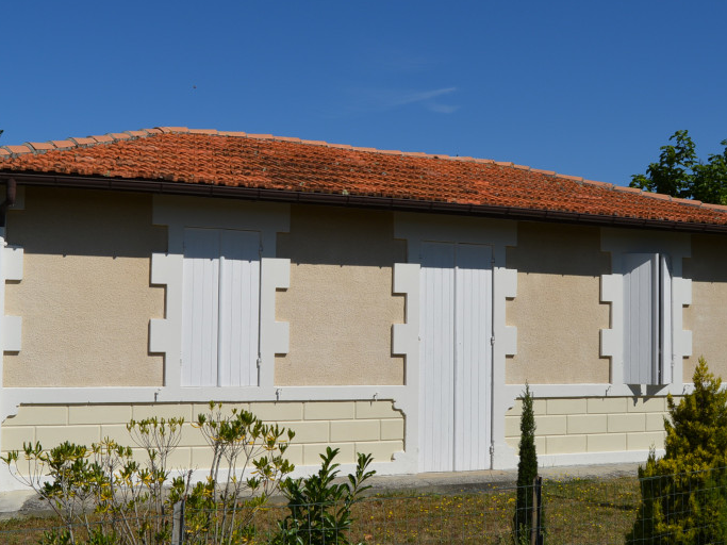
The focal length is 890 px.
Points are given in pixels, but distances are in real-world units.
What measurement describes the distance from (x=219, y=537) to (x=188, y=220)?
5.24 metres

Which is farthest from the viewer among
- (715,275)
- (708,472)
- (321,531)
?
(715,275)

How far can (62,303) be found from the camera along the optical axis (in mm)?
8682

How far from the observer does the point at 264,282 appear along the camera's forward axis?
380 inches

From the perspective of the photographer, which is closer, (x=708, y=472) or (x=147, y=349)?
(x=708, y=472)

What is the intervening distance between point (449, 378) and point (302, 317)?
2025 millimetres

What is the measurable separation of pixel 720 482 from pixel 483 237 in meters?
5.49

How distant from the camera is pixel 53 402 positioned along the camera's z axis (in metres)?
8.59

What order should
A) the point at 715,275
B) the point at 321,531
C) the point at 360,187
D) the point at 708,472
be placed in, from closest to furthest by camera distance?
the point at 321,531, the point at 708,472, the point at 360,187, the point at 715,275

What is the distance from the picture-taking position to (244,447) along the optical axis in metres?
4.72

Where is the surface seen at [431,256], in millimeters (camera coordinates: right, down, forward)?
(797, -199, 10666)

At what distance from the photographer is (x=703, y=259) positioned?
12.5 metres

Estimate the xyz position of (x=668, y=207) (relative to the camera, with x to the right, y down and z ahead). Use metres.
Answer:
(4.26, -0.93, 12.87)

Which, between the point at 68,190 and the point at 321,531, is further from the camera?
the point at 68,190

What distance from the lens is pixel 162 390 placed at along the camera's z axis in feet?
29.8

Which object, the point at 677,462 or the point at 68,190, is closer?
the point at 677,462

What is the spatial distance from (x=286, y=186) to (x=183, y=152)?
5.18ft

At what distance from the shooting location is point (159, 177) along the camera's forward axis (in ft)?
28.8

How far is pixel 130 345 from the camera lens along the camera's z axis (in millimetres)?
8992

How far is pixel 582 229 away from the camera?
11642mm

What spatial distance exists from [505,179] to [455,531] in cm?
635

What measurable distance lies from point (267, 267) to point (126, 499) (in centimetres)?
495

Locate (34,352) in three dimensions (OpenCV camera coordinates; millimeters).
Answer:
(-3226, 792, 8555)
